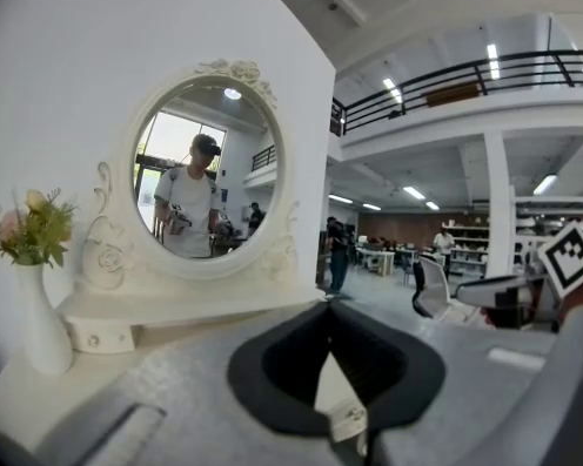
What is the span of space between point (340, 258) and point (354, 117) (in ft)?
9.511

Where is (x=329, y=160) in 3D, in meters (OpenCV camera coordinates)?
(0.655, -1.294, 2.924)

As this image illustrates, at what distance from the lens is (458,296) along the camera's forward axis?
0.179 meters

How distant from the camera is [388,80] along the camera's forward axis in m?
3.369

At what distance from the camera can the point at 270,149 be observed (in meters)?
0.616

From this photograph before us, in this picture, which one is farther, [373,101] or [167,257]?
[373,101]

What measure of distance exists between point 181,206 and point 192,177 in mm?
88

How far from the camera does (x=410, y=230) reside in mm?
5267

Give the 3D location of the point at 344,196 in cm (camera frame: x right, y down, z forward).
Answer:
(157.2, -107.7, 500.6)

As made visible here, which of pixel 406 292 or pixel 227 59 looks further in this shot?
pixel 406 292

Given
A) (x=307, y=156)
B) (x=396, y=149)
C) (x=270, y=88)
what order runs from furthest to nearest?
1. (x=396, y=149)
2. (x=307, y=156)
3. (x=270, y=88)

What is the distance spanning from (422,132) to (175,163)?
2.718 m

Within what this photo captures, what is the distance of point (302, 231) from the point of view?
0.729 metres

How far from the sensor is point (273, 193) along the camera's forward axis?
64.0 centimetres

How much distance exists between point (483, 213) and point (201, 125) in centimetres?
761.3

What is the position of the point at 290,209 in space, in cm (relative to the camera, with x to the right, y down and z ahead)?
(-0.3, -8.6, 65.1)

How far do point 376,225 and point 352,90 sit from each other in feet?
14.237

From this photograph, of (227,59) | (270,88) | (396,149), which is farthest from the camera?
(396,149)

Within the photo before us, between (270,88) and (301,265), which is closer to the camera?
(270,88)

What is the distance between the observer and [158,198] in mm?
434

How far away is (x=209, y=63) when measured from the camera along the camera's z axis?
39.6 cm

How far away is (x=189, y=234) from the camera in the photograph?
1.627 feet

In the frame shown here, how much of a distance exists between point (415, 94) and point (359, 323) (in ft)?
11.729
